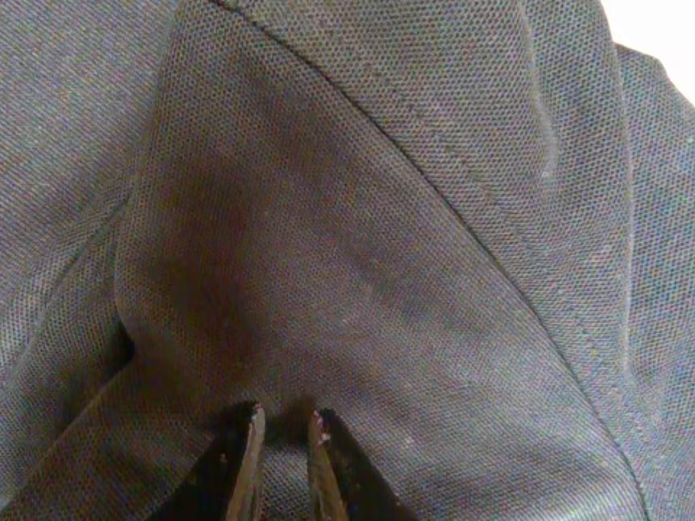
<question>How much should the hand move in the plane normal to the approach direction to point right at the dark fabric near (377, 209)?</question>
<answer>right 1.9 cm / up 3.8 cm</answer>
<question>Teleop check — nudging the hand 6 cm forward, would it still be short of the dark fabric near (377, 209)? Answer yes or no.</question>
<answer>no</answer>
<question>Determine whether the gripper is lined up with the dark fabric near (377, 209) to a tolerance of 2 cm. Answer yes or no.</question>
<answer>no</answer>
